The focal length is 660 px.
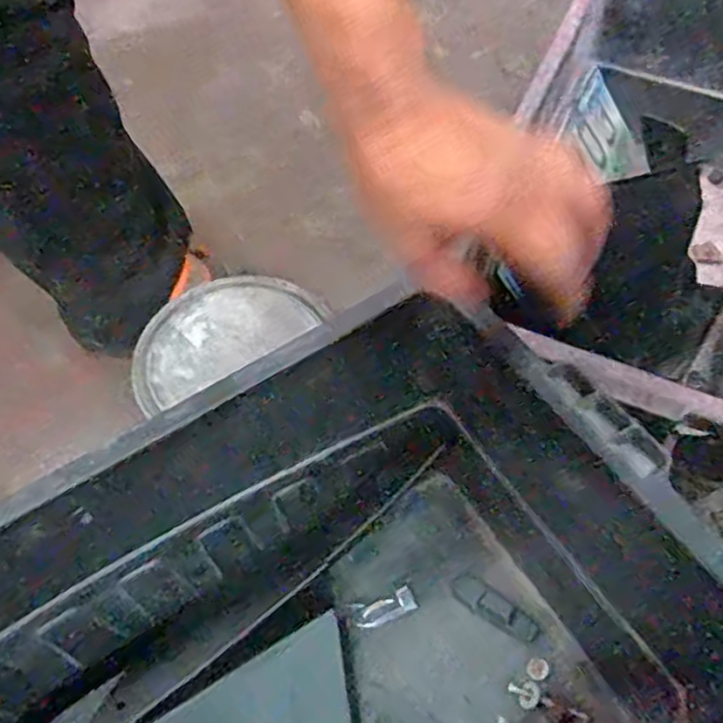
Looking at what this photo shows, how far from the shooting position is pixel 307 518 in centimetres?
54.9

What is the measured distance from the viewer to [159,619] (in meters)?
0.508

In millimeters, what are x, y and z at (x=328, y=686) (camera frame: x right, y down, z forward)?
(-25, 251, 512)

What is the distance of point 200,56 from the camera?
1156mm

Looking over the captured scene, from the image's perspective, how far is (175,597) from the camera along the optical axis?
51.7 cm

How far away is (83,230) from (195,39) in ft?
2.323

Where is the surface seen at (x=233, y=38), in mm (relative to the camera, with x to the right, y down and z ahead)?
(-220, -556, 1143)

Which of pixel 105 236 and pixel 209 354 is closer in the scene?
pixel 209 354

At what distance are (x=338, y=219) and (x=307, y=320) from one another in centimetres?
63.2

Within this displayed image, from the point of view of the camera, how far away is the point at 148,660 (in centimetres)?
49.5

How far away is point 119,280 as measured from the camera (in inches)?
24.89

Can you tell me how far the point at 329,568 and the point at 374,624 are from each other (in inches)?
2.27

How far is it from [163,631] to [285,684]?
10.2 cm

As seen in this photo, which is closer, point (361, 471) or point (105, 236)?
point (361, 471)

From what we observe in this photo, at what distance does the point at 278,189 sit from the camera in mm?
1174

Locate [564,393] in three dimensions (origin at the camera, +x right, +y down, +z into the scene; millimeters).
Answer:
(124, 19, 404)

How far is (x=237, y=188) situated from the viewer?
1196 mm

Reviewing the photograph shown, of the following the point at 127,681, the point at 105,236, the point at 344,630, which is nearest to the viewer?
the point at 127,681

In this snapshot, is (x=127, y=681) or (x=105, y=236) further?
(x=105, y=236)

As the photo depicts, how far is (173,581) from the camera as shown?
0.518m

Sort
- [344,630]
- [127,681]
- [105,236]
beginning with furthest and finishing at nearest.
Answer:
1. [105,236]
2. [344,630]
3. [127,681]

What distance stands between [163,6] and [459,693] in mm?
1145

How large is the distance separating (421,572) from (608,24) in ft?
2.509
